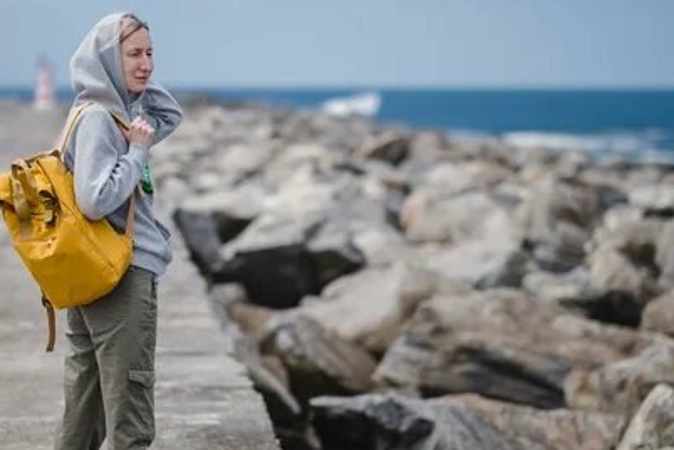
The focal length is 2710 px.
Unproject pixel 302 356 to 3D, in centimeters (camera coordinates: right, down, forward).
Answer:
(-17, 65, 1330)

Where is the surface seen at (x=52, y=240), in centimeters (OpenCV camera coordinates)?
(-60, 3, 576)

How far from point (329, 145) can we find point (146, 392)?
40447 millimetres

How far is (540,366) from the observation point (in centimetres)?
1353

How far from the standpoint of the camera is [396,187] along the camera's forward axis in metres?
31.5

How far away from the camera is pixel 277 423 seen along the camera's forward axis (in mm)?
11676

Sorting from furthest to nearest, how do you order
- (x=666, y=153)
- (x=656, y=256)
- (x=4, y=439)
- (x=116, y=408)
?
(x=666, y=153), (x=656, y=256), (x=4, y=439), (x=116, y=408)

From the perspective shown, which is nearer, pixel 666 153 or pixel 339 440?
pixel 339 440

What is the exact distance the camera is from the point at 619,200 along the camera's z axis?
32637 millimetres

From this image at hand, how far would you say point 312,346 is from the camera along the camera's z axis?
1343 centimetres

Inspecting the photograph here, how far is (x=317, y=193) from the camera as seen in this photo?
26.7m

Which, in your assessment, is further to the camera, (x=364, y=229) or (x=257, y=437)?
(x=364, y=229)

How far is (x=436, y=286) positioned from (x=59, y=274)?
1047 cm

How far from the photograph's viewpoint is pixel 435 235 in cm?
2410

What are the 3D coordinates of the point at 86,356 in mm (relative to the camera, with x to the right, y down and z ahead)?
(-566, 297, 6120)

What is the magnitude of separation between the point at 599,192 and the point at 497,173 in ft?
11.1

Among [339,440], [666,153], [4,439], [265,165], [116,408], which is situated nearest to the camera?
[116,408]

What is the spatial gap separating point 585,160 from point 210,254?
1057 inches

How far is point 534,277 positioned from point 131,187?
1301 centimetres

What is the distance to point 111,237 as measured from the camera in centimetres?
585

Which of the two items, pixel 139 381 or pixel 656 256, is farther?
pixel 656 256

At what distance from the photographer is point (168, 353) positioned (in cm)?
1146

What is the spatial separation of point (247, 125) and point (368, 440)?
169 feet
